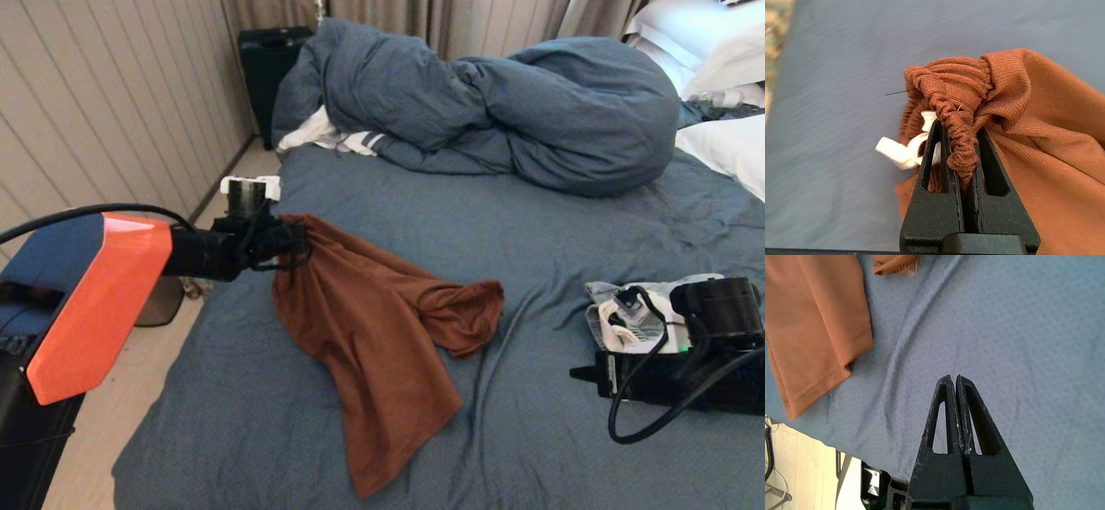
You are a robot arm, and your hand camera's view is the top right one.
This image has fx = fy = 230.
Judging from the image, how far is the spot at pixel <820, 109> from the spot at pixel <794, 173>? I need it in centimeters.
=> 7.2cm
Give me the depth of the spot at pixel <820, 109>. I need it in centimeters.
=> 25.1cm
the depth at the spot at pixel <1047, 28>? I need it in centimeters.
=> 29.2cm
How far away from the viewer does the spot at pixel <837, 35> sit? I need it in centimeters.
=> 26.9cm
